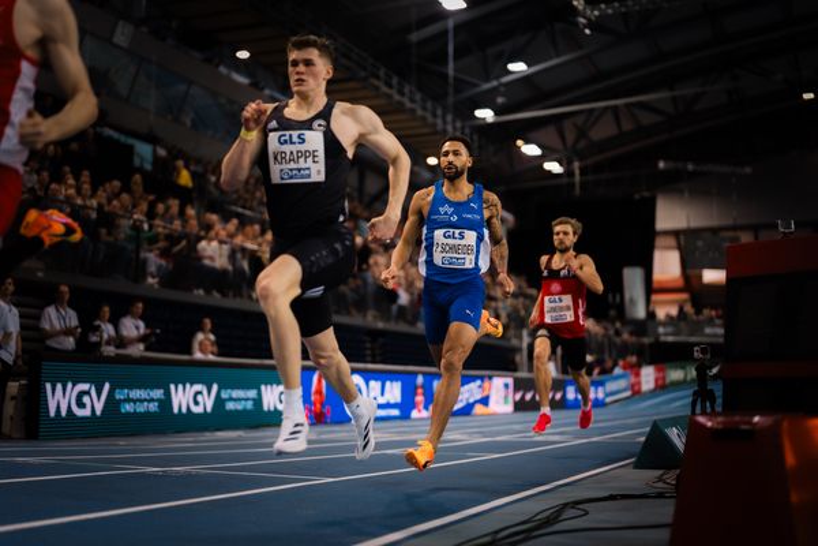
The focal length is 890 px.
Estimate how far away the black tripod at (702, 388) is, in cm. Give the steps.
Edge pixels: (703, 359), (703, 413)
Actual size ≈ 35.7 cm
Apparent size = 413 − 359 = 54 px
Distance from the camera = focal length × actual size / apparent size = 890 × 35.7 / 54 = 588.4 cm
